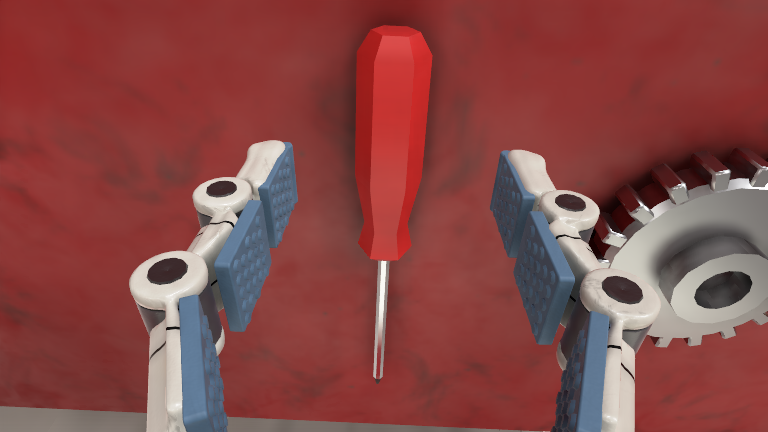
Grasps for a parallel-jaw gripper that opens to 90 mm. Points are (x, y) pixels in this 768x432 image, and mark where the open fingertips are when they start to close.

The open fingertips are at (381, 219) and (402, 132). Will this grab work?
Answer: No

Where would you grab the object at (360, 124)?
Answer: [[331, 144], [447, 149]]

